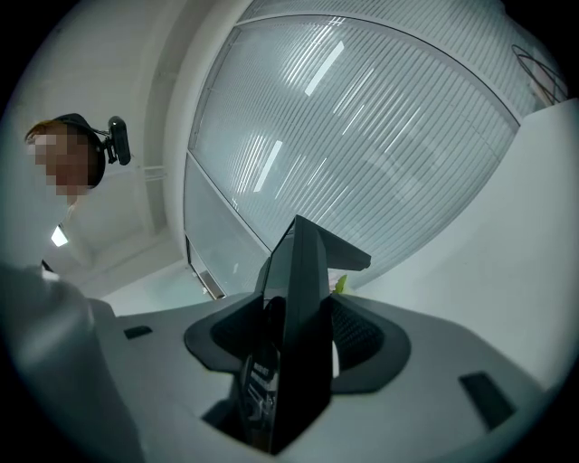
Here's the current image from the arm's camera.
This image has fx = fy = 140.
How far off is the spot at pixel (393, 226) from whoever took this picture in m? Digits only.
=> 0.379
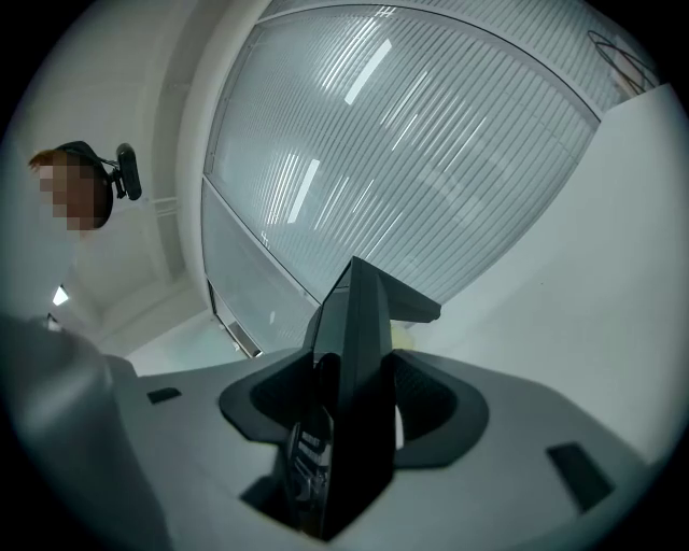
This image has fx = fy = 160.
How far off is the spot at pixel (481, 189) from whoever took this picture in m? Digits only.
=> 0.294
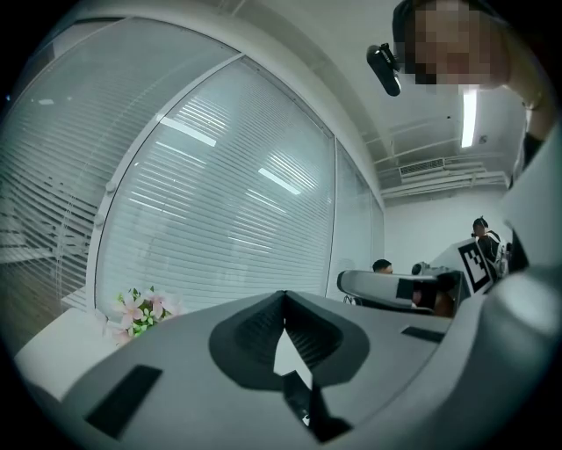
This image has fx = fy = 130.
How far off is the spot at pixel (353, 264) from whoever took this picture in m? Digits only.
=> 1.082
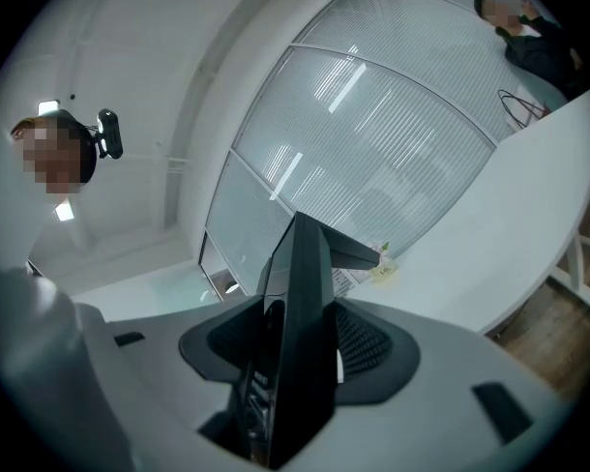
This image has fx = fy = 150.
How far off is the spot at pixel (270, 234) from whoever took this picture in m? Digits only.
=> 1.110
